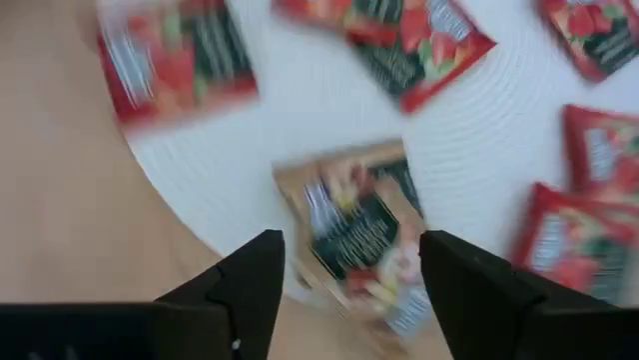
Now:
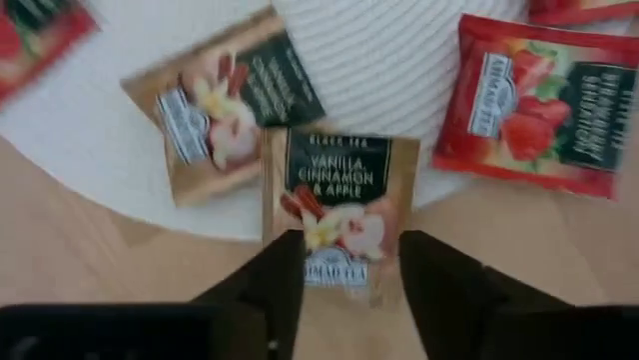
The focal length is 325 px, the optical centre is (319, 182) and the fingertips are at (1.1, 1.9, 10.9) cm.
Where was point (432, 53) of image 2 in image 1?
[505, 199]
